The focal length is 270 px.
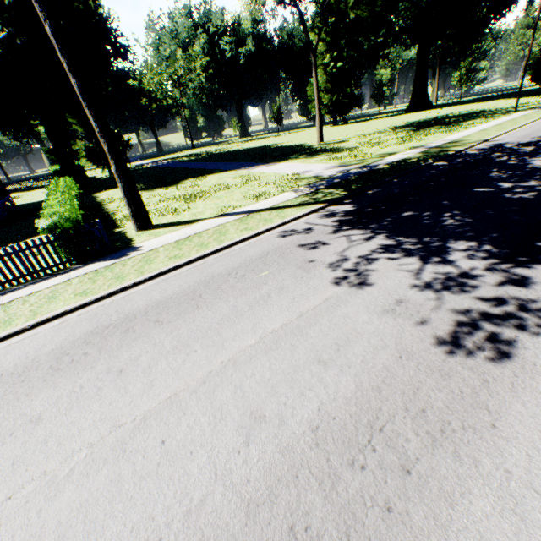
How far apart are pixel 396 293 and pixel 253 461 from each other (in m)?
3.98

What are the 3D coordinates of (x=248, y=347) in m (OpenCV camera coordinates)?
(-0.38, 1.37, 4.78)

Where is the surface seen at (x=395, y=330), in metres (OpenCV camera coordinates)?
(2.12, 1.01, 4.61)

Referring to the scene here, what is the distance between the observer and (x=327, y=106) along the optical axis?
54.5 meters

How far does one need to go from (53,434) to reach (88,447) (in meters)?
0.72

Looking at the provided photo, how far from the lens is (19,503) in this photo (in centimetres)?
318

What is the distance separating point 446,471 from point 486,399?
115 centimetres

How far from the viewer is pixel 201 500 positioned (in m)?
2.91

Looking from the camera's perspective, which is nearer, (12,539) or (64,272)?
(12,539)

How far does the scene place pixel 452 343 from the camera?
418 cm

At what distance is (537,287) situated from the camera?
496 centimetres

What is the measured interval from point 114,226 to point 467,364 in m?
14.9

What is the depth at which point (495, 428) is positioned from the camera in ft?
10.1

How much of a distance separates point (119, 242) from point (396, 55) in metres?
93.8

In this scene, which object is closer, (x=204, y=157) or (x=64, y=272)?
(x=64, y=272)

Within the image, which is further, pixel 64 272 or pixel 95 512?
pixel 64 272

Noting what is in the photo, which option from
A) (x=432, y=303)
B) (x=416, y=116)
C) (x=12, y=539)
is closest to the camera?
(x=12, y=539)

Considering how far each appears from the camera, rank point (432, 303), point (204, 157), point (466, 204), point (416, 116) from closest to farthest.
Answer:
point (432, 303) → point (466, 204) → point (204, 157) → point (416, 116)

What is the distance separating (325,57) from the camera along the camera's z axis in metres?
51.9

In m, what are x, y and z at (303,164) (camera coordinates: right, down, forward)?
(2.53, -8.24, 21.00)

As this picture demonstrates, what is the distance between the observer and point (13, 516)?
307cm

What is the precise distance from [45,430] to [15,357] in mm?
2675

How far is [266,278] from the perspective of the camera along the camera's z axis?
6.80 meters
